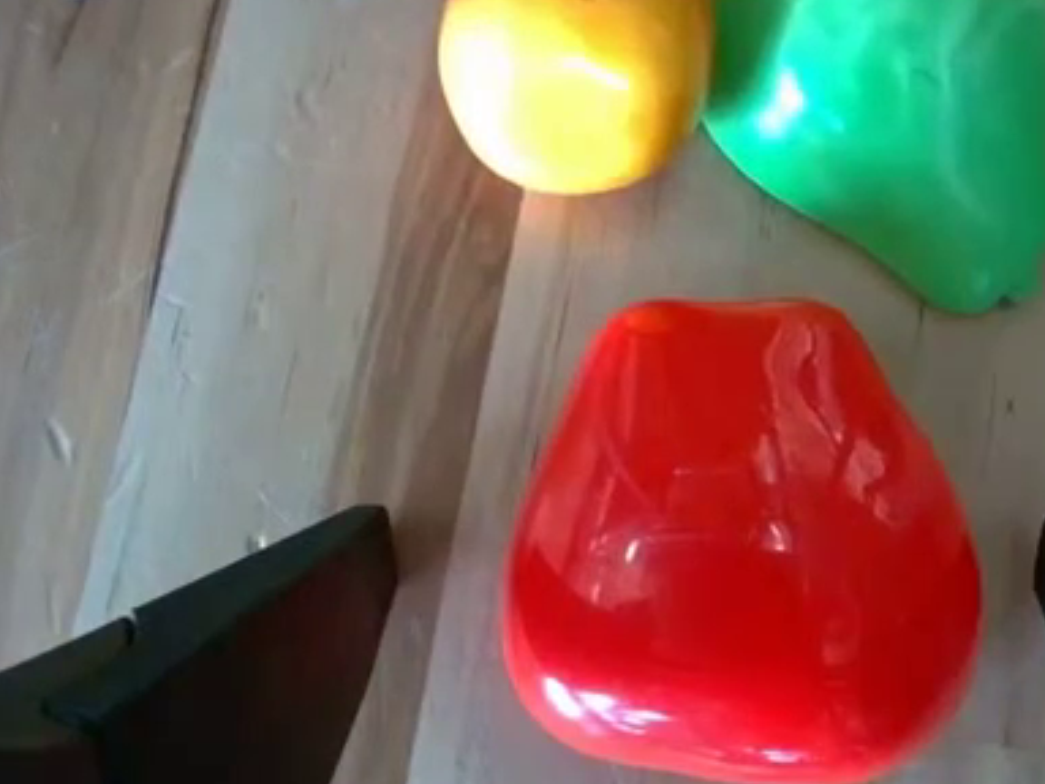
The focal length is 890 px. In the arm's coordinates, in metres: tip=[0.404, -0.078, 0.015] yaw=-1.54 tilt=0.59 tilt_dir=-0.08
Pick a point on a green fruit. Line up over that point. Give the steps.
Green fruit: pixel (913, 93)
Spot straight below the gripper: (715, 567)
Offset right in the image: about 0.020 m
Offset up in the image: about 0.050 m
Image right, in the arm's axes = (cos(yaw), sin(yaw)) = (cos(-1.54), sin(-1.54)) = (0.031, -1.000)
Image up, in the arm's axes = (-sin(yaw), cos(yaw)) = (1.000, 0.031)
Move = offset right * image right + offset up * image up = 0.020 * (0.031, -1.000) + 0.050 * (1.000, 0.031) = (0.051, -0.018) m
Goal = tip + move = (0.404, -0.078) + (0.051, -0.018) = (0.455, -0.096) m
Length of the move = sqrt(0.051^2 + (-0.018)^2) = 0.054 m
Already lined up (within 0.02 m)? 0.054 >= 0.02, so no
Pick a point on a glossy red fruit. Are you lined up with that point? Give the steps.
Glossy red fruit: pixel (744, 537)
Spot straight below the gripper: (715, 567)
Offset right in the image: about -0.001 m
Offset up in the image: about 0.001 m
Image right, in the arm's axes = (cos(yaw), sin(yaw)) = (cos(-1.54), sin(-1.54)) = (0.031, -1.000)
Image up, in the arm's axes = (-sin(yaw), cos(yaw)) = (1.000, 0.031)
Move = offset right * image right + offset up * image up = -0.001 * (0.031, -1.000) + 0.001 * (1.000, 0.031) = (0.001, 0.001) m
Goal = tip + move = (0.404, -0.078) + (0.001, 0.001) = (0.405, -0.077) m
Length of the move = sqrt(0.001^2 + 0.001^2) = 0.001 m
Lined up (within 0.02 m)? 0.001 < 0.02, so yes
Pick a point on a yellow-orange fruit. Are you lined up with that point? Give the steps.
Yellow-orange fruit: pixel (572, 53)
Spot straight below the gripper: (715, 567)
Offset right in the image: about -0.018 m
Offset up in the image: about 0.051 m
Image right, in the arm's axes = (cos(yaw), sin(yaw)) = (cos(-1.54), sin(-1.54)) = (0.031, -1.000)
Image up, in the arm's axes = (-sin(yaw), cos(yaw)) = (1.000, 0.031)
Move = offset right * image right + offset up * image up = -0.018 * (0.031, -1.000) + 0.051 * (1.000, 0.031) = (0.050, 0.020) m
Goal = tip + move = (0.404, -0.078) + (0.050, 0.020) = (0.454, -0.058) m
Length of the move = sqrt(0.050^2 + 0.020^2) = 0.054 m
Lined up (within 0.02 m)? 0.054 >= 0.02, so no
